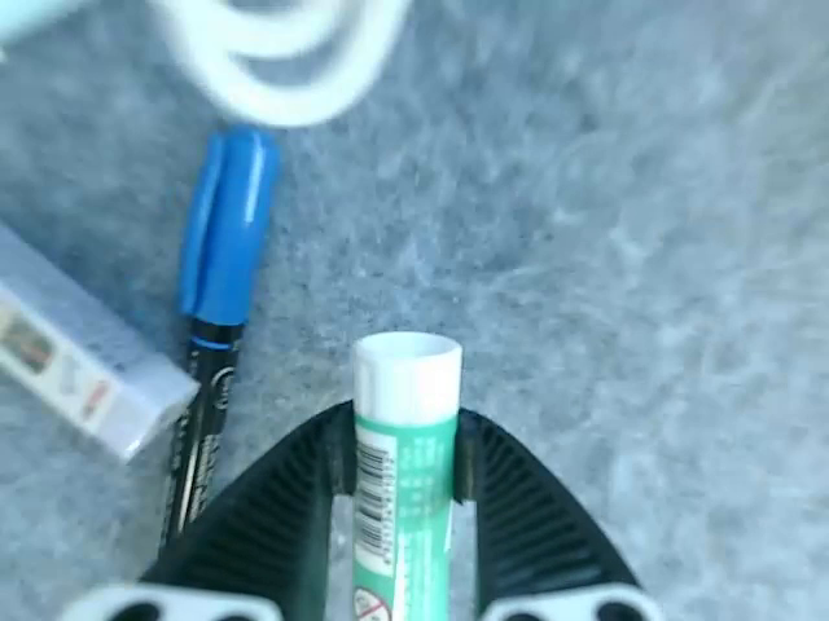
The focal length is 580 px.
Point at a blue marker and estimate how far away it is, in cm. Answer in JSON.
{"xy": [231, 201], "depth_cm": 11.9}
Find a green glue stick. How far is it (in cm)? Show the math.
Position in the image: (407, 371)
Opposite edges: (356, 476), (452, 476)
Span in pixels = 452 − 356 = 96 px
True span ≈ 1.9 cm
Depth = focal length × true span / span in pixels = 580 × 1.9 / 96 = 11.5 cm
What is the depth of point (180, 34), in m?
0.117
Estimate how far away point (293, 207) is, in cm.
12.8
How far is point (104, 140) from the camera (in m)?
0.122
